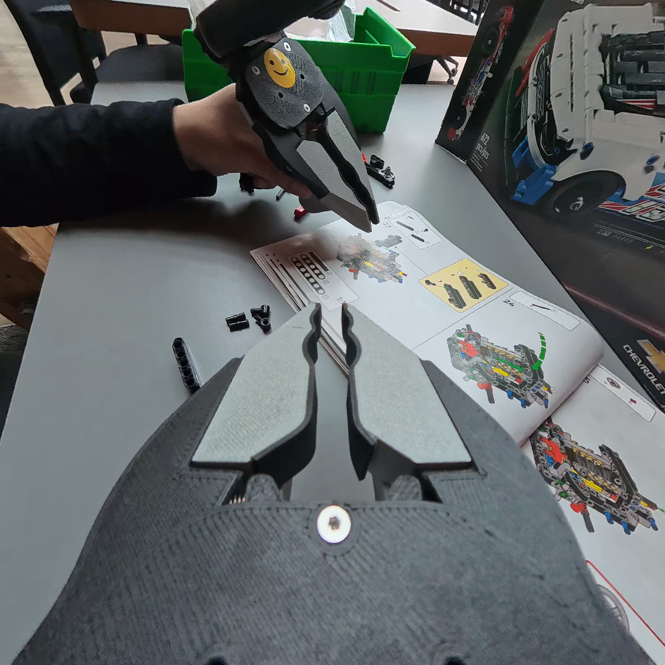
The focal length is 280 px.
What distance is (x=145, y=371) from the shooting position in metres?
0.204

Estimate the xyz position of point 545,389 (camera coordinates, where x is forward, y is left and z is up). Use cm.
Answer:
(20.3, -15.4, -4.2)

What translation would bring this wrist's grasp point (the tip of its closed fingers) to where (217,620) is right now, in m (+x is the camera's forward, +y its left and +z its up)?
(-0.113, 0.016, -0.055)

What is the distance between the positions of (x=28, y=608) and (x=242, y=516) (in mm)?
184

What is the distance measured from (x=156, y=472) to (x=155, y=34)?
66.0 cm

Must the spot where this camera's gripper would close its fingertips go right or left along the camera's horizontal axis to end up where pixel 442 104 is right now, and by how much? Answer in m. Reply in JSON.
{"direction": "right", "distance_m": 0.215}

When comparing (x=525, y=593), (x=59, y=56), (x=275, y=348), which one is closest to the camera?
(x=525, y=593)

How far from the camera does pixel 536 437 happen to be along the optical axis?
201mm

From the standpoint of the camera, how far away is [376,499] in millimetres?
166

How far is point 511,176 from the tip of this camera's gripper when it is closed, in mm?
348

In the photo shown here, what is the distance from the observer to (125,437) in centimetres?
17.9

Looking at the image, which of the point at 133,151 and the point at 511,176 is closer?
the point at 133,151

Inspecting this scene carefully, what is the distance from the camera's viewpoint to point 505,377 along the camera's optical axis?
204 mm

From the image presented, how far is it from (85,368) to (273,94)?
24.1 centimetres

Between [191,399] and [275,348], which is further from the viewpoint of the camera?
[275,348]

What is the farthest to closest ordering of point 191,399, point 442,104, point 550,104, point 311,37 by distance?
point 442,104, point 311,37, point 550,104, point 191,399

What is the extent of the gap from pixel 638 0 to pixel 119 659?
0.446m

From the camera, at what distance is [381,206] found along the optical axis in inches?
13.47

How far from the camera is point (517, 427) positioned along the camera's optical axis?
18.6 centimetres

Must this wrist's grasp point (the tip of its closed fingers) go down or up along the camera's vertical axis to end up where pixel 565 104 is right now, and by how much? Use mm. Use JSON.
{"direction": "up", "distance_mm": 215}

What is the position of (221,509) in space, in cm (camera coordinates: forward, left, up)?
(5.2, 2.1, -3.3)

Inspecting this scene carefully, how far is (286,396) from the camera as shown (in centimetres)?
8.1

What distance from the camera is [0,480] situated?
0.526 feet

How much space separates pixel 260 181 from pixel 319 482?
0.919 feet

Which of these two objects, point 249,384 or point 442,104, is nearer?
point 249,384

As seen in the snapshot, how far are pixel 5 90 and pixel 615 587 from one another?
351.4 centimetres

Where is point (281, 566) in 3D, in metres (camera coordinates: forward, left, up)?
(0.045, 0.008, -0.037)
